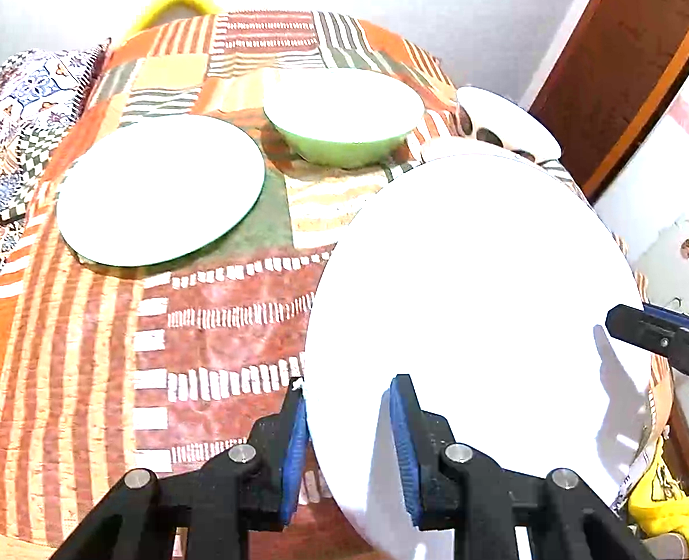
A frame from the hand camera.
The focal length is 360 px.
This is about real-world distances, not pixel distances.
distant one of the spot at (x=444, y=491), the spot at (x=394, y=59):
The spot at (x=394, y=59)
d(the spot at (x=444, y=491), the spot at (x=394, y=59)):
27.6 inches
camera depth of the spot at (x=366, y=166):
11.7 inches
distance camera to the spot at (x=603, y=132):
58.7 inches
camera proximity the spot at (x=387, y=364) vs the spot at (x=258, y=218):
The spot at (x=387, y=364)
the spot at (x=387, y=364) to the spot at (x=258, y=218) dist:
6.7 inches
